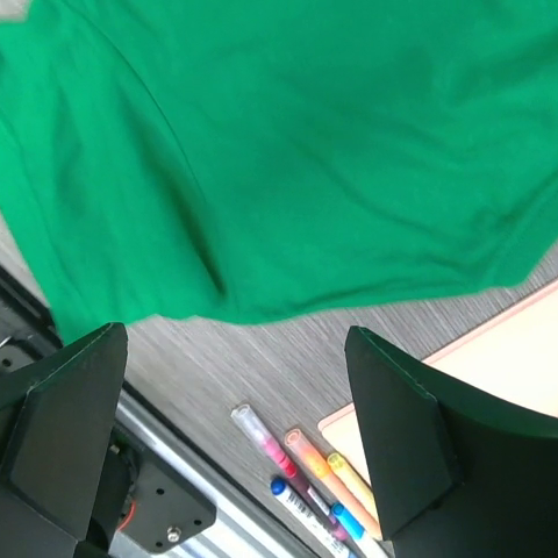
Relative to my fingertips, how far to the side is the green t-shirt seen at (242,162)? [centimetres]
Right: 0.2 cm.
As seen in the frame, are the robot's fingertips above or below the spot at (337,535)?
Above.
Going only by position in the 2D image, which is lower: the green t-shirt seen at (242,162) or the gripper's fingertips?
The gripper's fingertips.
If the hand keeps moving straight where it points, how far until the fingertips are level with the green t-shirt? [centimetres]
11.6 cm.
